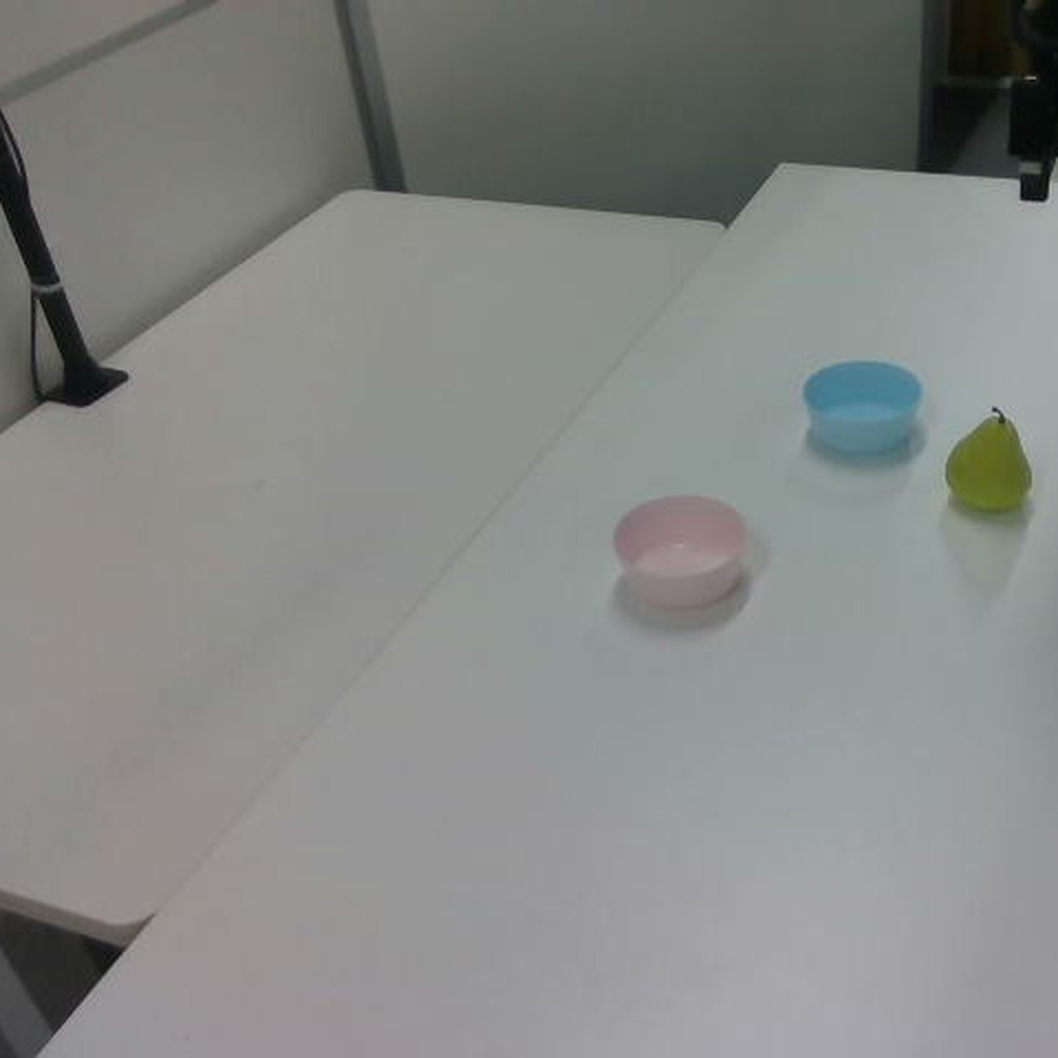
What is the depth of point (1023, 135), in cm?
104.1
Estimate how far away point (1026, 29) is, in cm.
100.8
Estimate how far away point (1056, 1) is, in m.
0.984
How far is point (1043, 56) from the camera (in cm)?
101.1
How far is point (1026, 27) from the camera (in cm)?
100.7
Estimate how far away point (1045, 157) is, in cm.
103.7
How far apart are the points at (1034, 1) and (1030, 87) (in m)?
0.062
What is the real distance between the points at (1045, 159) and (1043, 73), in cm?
6.4
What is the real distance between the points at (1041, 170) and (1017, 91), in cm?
7.2
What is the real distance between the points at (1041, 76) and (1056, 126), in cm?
4.3
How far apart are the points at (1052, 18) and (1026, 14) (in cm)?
2.1
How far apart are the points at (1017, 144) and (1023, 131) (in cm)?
2.2
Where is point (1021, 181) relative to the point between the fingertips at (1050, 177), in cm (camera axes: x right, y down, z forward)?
-3.3, 1.4, -3.9
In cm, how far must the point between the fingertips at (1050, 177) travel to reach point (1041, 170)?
5.8
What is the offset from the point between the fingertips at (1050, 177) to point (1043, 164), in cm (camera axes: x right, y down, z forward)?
-2.0, 0.4, -5.6
